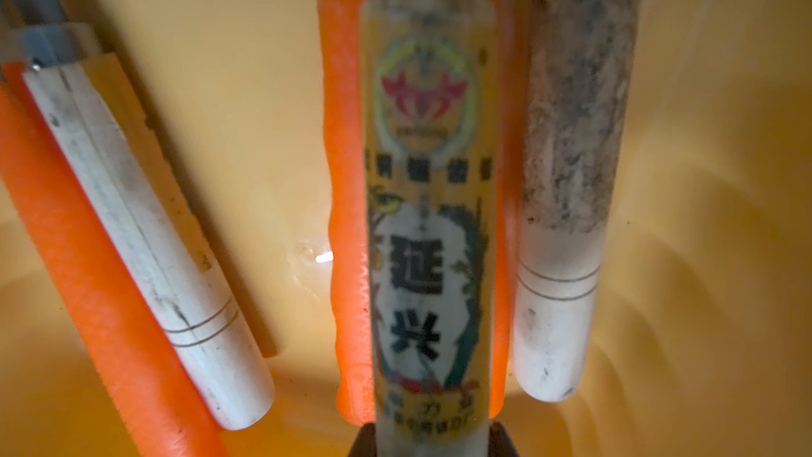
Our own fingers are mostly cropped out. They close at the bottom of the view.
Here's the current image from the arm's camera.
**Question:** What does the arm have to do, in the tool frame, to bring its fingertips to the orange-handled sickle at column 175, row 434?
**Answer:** Left by 3.5 inches, down by 1.3 inches and forward by 1.0 inches

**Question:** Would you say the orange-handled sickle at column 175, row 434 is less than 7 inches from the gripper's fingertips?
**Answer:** Yes

